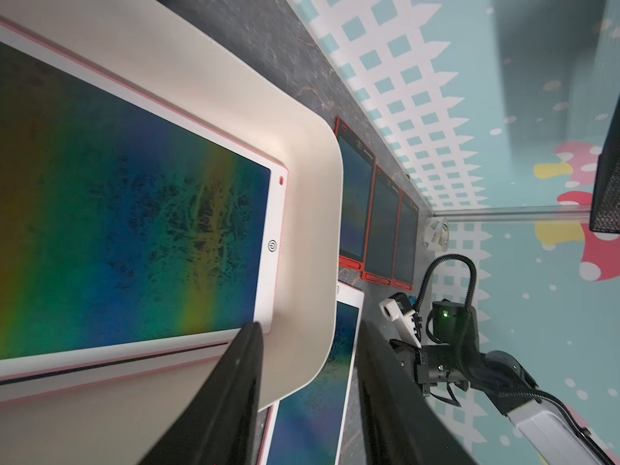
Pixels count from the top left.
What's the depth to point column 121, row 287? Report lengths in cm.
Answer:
18.7
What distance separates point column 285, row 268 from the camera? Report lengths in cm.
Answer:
32.3
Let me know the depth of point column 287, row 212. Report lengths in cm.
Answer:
32.3
